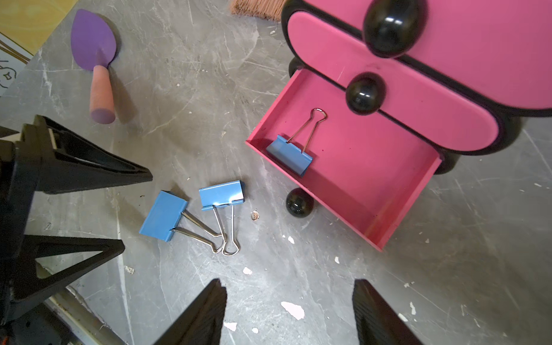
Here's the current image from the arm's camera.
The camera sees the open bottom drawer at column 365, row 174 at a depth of 22.8 cm.
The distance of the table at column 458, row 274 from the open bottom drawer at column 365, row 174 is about 13.2 cm.
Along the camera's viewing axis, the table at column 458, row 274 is 19.9 cm out.
